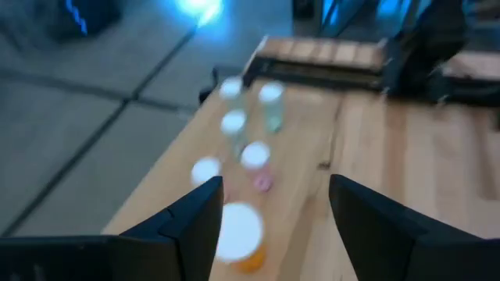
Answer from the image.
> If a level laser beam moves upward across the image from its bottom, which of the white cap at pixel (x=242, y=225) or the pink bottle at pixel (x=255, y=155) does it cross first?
The white cap
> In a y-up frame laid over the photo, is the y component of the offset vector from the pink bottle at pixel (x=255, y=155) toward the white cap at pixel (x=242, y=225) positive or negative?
Negative
